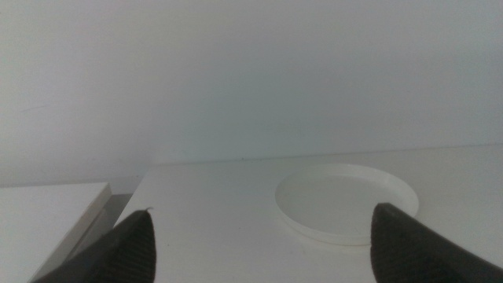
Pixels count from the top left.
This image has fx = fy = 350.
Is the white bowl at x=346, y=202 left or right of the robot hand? Right
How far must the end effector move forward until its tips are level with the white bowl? 12.6 inches
